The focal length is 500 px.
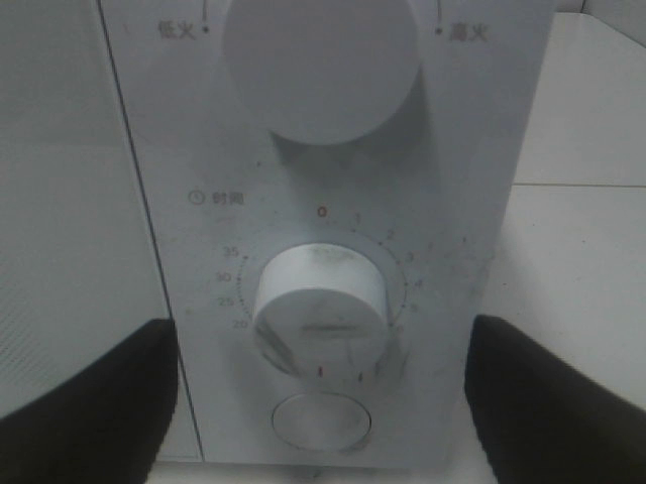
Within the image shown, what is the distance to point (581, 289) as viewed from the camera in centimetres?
31.3

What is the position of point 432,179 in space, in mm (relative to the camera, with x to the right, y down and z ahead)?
(27, -10, 124)

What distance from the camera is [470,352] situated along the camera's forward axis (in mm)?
120

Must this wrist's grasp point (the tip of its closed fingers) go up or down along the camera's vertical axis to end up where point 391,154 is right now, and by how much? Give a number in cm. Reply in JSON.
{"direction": "up", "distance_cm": 4.8}

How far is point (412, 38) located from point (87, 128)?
7.9 centimetres

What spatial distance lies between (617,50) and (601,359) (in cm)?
65.8

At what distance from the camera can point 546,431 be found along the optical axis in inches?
3.38

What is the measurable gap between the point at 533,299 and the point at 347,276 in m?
0.216

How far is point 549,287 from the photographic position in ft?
1.030

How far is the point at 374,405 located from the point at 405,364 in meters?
0.023

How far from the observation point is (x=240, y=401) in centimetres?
17.7

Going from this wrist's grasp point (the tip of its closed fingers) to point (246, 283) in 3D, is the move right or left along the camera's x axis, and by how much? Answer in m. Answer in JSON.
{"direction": "left", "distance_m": 0.022}

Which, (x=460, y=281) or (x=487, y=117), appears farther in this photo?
(x=460, y=281)

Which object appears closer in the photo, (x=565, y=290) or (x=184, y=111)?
(x=184, y=111)

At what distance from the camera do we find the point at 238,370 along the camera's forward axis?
16.7 centimetres

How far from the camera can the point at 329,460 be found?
195mm

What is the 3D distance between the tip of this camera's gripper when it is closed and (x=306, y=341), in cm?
1.4

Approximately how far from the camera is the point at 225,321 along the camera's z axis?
0.155 meters

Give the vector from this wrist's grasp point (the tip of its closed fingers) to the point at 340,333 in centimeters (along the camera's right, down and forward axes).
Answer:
(0.4, -0.2, 1.1)

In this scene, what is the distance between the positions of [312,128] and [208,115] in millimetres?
31

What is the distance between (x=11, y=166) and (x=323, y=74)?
0.087 meters

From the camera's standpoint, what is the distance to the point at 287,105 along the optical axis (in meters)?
0.098

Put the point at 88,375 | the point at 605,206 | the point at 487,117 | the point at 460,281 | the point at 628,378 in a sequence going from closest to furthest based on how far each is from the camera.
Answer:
the point at 88,375 < the point at 487,117 < the point at 460,281 < the point at 628,378 < the point at 605,206

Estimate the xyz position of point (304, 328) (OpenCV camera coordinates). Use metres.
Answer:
(-0.005, 0.028, 0.131)

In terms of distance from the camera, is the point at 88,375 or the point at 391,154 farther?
the point at 391,154

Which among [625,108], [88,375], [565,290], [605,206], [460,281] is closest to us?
[88,375]

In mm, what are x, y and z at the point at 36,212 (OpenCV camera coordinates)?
(-76, -3, 136)
